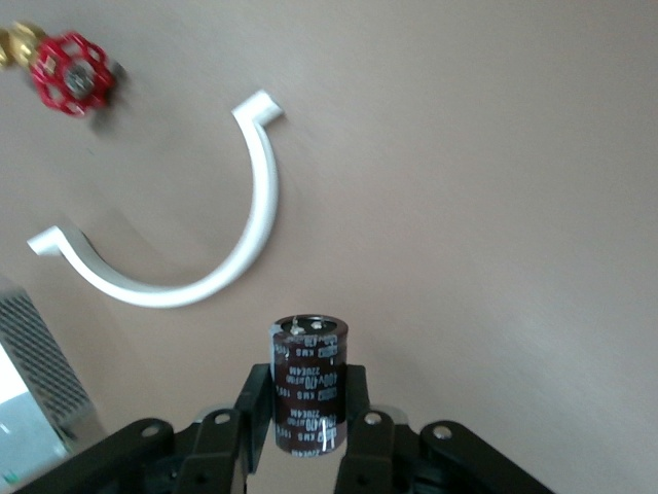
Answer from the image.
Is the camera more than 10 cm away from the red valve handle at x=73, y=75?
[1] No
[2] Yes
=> 2
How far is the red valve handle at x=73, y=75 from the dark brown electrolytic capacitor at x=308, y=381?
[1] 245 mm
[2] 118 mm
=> 1
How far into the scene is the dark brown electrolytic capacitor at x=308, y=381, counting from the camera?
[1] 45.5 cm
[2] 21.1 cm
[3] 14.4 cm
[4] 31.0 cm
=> 3
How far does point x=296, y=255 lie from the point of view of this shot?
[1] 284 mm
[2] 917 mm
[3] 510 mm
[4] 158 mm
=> 1
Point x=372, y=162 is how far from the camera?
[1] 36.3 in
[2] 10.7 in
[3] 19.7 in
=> 2
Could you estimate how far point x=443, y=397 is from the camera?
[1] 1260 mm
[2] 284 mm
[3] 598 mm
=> 2
